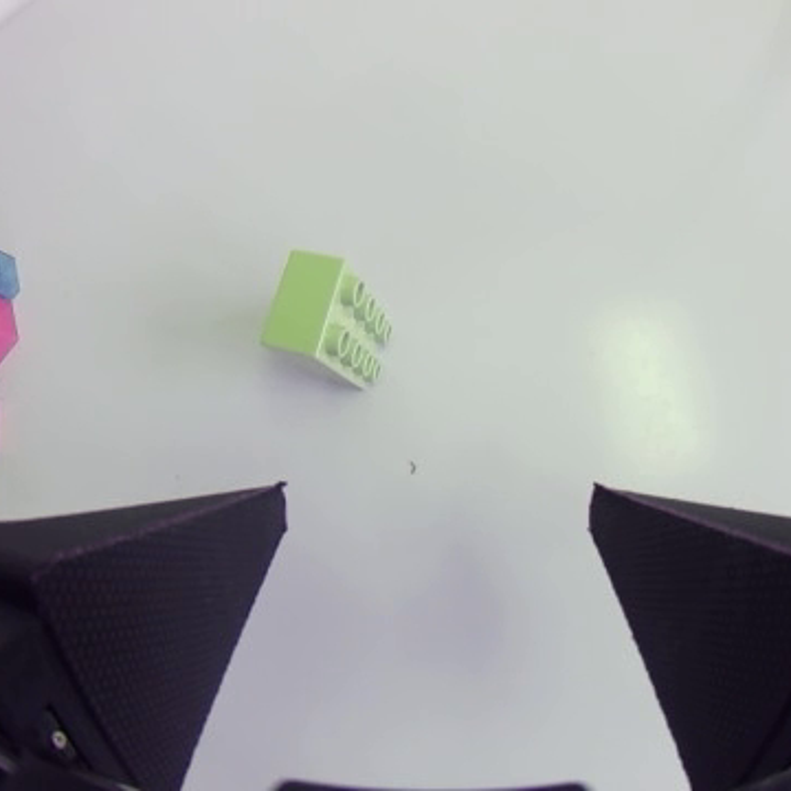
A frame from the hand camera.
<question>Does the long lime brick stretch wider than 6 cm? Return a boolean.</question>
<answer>false</answer>
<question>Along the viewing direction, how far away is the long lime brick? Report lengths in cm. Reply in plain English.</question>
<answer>The range from the camera to the long lime brick is 14.5 cm.</answer>
